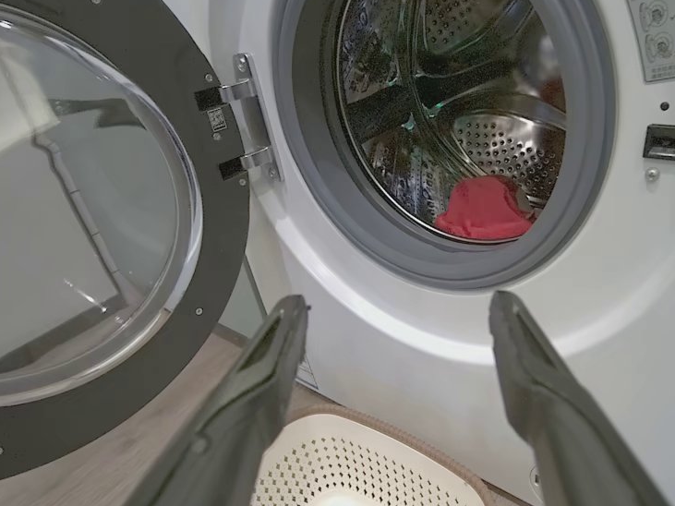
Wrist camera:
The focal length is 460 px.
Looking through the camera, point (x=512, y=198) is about twenty inches away.
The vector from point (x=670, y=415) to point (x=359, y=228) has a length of thirteen inches.
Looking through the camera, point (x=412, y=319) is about twenty inches away.
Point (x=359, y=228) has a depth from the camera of twenty inches.
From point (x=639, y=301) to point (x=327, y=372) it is nineteen inches.
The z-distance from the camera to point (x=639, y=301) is twelve inches.
